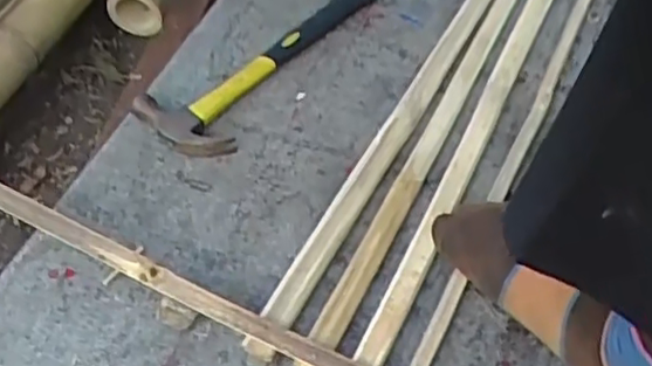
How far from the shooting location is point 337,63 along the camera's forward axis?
73.4cm

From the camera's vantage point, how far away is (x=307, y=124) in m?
0.687

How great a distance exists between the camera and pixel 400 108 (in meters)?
0.682

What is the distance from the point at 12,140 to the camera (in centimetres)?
98.9

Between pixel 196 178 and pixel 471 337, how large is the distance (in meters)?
0.264

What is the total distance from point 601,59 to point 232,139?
1.130 ft

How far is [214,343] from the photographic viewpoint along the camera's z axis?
1.859ft

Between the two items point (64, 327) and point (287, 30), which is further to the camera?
point (287, 30)

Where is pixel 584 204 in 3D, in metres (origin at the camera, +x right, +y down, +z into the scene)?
(0.149, 0.012, 0.442)

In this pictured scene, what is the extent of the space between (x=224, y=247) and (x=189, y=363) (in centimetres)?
10.1

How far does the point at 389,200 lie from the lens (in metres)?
0.631

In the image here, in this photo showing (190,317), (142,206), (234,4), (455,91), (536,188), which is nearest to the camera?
(536,188)

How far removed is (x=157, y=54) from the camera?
1092 mm

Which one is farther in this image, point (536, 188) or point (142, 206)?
point (142, 206)

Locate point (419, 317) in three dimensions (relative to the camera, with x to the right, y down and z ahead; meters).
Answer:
(0.072, 0.104, 0.582)

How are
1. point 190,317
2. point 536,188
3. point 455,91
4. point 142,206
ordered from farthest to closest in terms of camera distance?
point 455,91 > point 142,206 > point 190,317 > point 536,188

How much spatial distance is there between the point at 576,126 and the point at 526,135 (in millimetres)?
259

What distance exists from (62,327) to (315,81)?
31.6 centimetres

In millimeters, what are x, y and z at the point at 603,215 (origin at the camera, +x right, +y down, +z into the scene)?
(159, 19, 441)

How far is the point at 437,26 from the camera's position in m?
0.763

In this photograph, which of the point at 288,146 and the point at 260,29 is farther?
the point at 260,29

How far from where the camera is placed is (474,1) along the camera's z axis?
0.751 metres

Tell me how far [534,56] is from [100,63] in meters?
0.645
